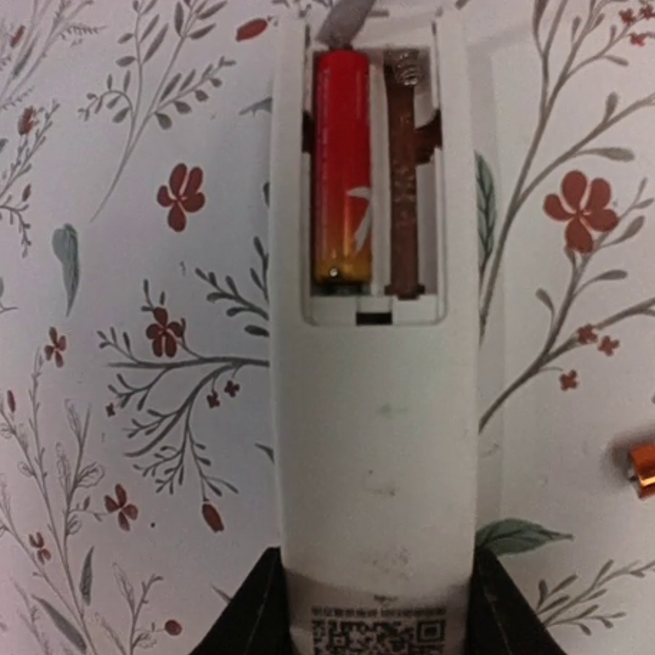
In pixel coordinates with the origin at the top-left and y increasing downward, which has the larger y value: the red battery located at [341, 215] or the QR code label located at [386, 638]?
The QR code label.
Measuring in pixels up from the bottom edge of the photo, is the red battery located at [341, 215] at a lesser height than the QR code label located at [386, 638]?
No.
